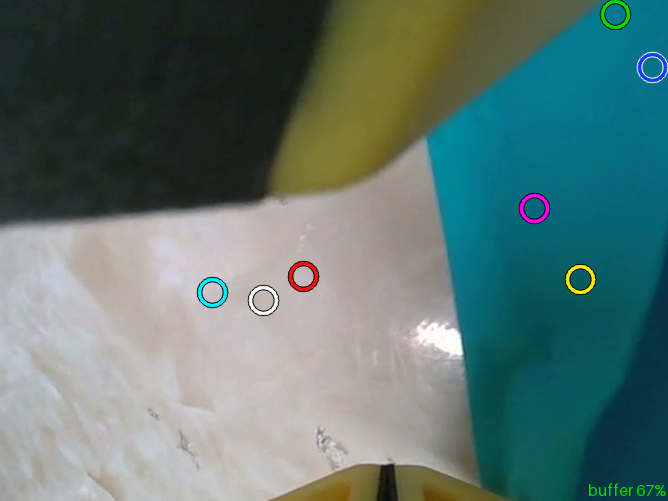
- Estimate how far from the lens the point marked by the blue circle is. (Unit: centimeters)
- about 6.6 cm
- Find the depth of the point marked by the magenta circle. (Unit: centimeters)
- about 8.0 cm
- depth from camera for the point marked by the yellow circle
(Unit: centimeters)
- about 7.7 cm
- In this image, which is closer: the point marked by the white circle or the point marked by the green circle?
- the point marked by the green circle
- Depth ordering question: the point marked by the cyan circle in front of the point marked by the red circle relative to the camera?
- no
